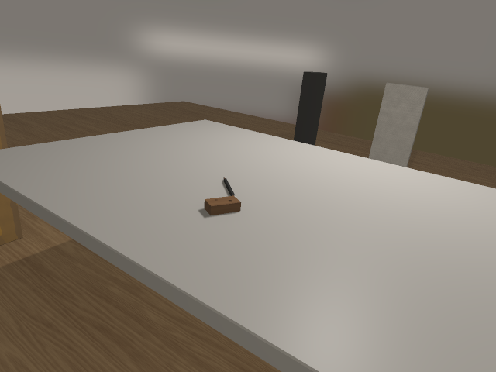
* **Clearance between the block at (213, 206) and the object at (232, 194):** 1.0 centimetres
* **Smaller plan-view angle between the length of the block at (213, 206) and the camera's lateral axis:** 28°
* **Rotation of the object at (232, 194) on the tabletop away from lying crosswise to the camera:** 76°
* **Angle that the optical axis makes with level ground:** 21°
